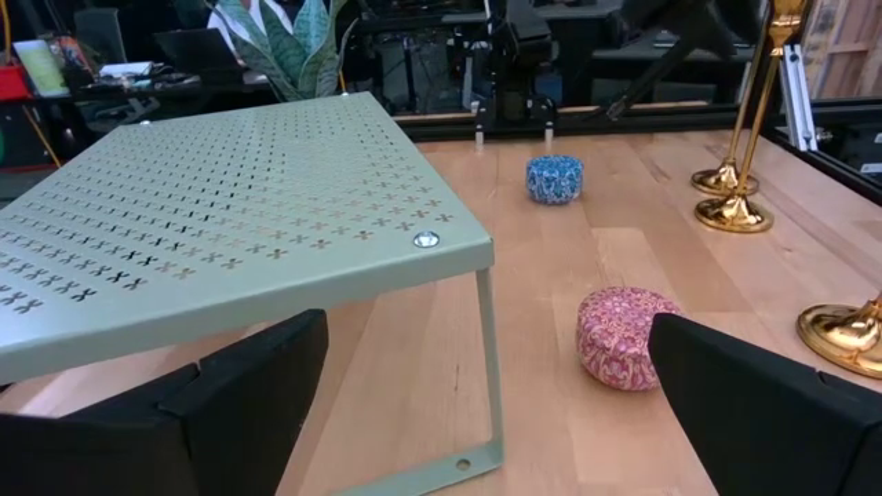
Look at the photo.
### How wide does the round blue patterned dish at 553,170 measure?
6.0 cm

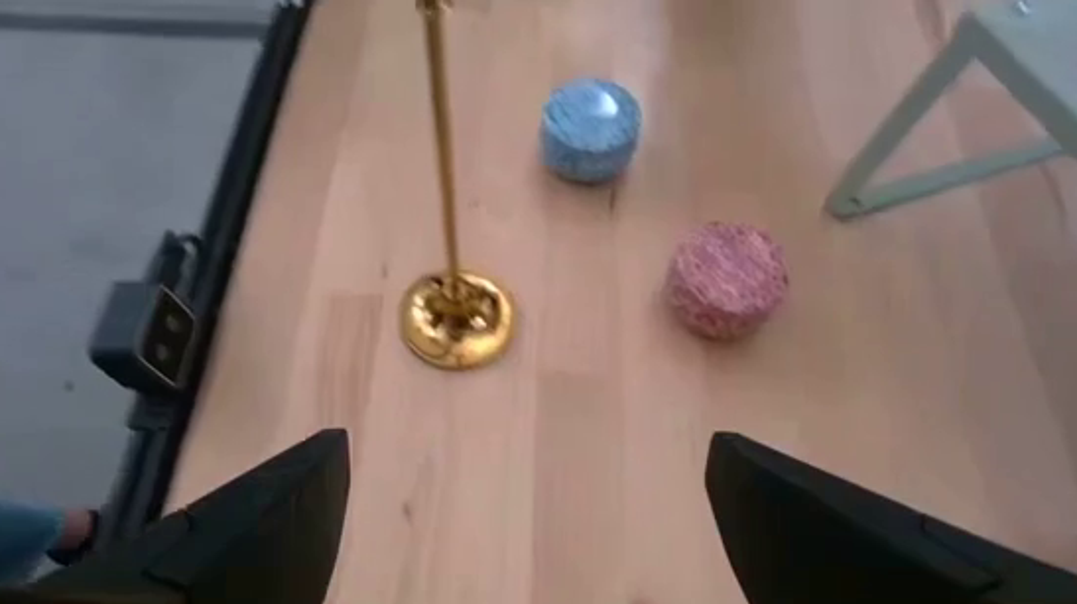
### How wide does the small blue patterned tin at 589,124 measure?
5.9 cm

